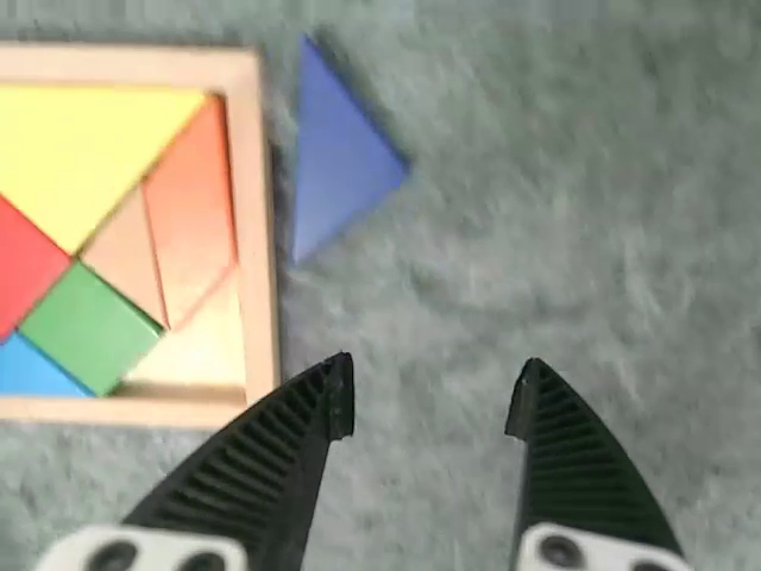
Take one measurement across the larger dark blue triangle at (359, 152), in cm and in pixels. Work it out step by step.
Real span ≈ 3.0 cm
Edge pixels: (298, 149), (398, 154)
Span in pixels = sqrt((398 - 298)^2 + (154 - 149)^2) = 100 px
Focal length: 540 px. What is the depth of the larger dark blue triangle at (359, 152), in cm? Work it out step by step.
Distance from the camera = focal length * real span / span in pixels = 540 * 3.0 / 100 = 16.2 cm
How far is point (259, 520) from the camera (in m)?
0.081
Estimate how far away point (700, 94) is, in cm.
15.9
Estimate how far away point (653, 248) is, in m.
0.174
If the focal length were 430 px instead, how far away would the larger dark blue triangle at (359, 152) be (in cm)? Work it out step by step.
Distance from the camera = focal length * real span / span in pixels = 430 * 3.0 / 100 = 12.9 cm
